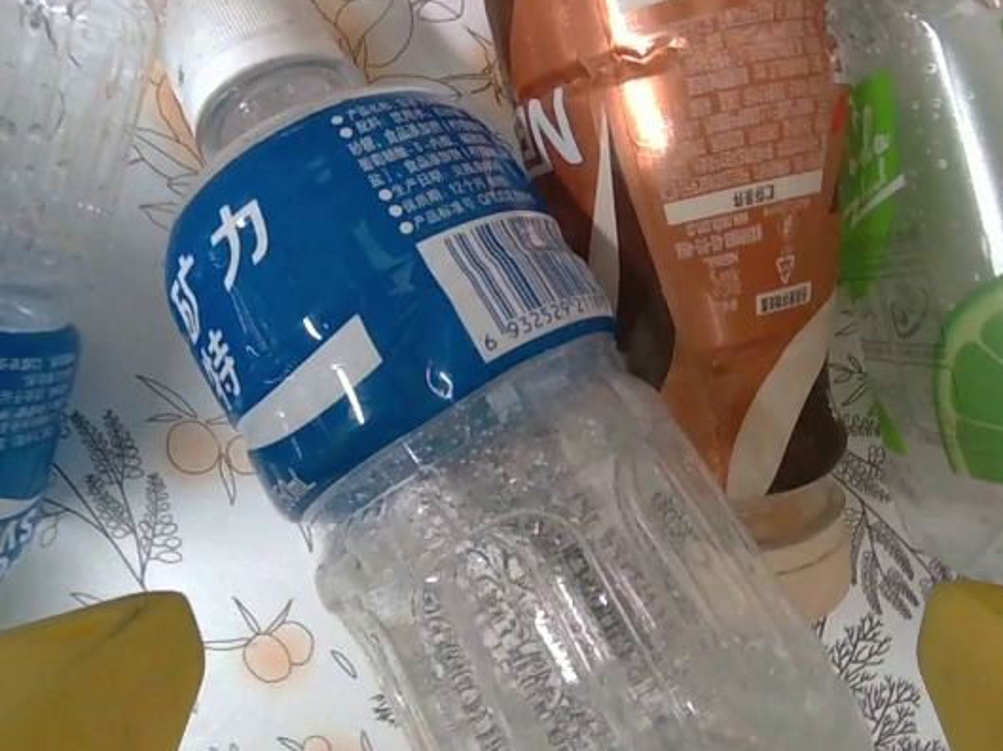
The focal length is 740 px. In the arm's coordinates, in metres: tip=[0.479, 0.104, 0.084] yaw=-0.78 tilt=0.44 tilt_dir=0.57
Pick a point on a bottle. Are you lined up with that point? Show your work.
Bottle: at (556, 596)
Spot straight below the gripper: (560, 622)
Error right in the image: about -0.001 m
Error up in the image: about 0.004 m
Image right, in the arm's axes = (cos(yaw), sin(yaw)) = (cos(-0.78), sin(-0.78)) = (0.711, -0.703)
Image up, in the arm's axes = (-sin(yaw), cos(yaw)) = (0.703, 0.711)
Move = error right * image right + error up * image up = -0.001 * (0.711, -0.703) + 0.004 * (0.703, 0.711) = (0.002, 0.004) m
Goal = tip + move = (0.479, 0.104) + (0.002, 0.004) = (0.481, 0.108) m
Length of the move = sqrt(0.002^2 + 0.004^2) = 0.004 m
Lined up (within 0.02 m)? 0.004 < 0.02, so yes
